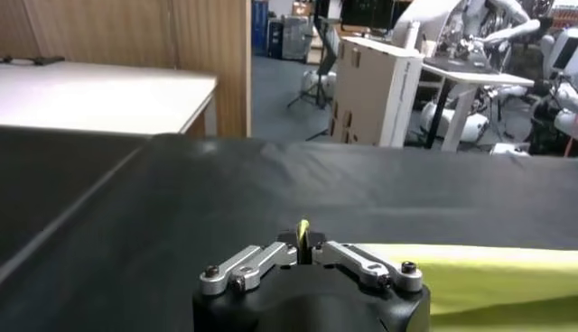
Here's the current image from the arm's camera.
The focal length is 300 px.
From where the camera sits, does point (199, 264) lie nearer than point (283, 36)? (yes/no) Answer: yes
What's the distance between point (283, 36) and point (260, 90)? Answer: Roughly 272.9 cm.
How far off is point (420, 290) from whoever took this picture? Answer: 15.0 cm.
Check whether point (509, 83) lies at a greater depth than point (260, 90). (yes/no) Answer: no
Checking: how far is point (134, 227) from my camera right now? Answer: 32.1 cm.
What's the range from the camera to point (119, 60)? Answer: That's 119.0 cm.
